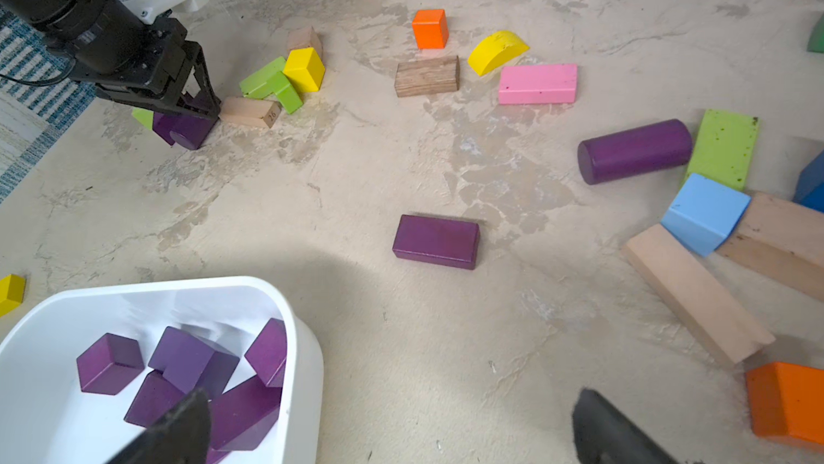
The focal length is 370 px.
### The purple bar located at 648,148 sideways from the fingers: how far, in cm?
16.5 cm right.

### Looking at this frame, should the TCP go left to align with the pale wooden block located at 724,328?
No.

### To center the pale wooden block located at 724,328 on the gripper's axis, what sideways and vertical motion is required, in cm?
17.5 cm right, 5.2 cm down.

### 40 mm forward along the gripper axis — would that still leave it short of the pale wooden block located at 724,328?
Yes.

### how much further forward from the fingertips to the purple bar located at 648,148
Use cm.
17.0 cm.

